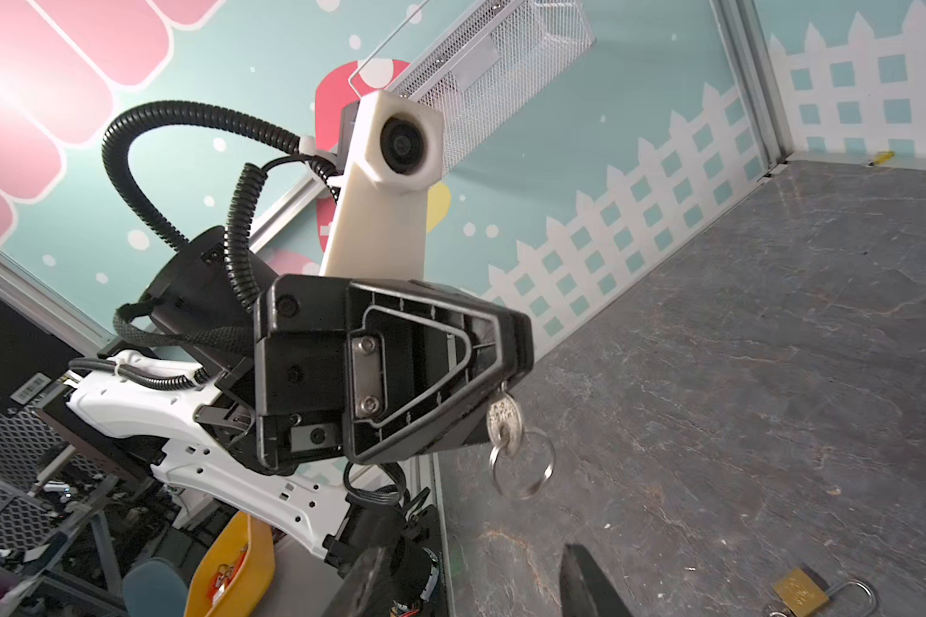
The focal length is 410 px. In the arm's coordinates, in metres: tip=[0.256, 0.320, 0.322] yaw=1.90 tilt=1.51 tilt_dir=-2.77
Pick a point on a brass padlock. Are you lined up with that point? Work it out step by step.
Brass padlock: pixel (800, 595)
Going straight down, the gripper lands: below the picture
Offset right in the picture ≈ 0.074 m
Offset up in the picture ≈ 0.107 m
Picture right, in the arm's axes = (cos(yaw), sin(yaw)) = (cos(1.90), sin(1.90)) = (-0.323, 0.946)
Picture up, in the arm's axes = (-sin(yaw), cos(yaw)) = (-0.946, -0.323)
Move = offset right × picture right + offset up × picture up = 0.074 × (-0.323, 0.946) + 0.107 × (-0.946, -0.323) = (-0.125, 0.035) m
Goal = tip + move = (0.256, 0.320) + (-0.125, 0.035) = (0.131, 0.355) m
Distance to move = √((-0.125)² + 0.035²) = 0.130 m
Lined up (within 0.02 m)? 0.130 ≥ 0.02, so no
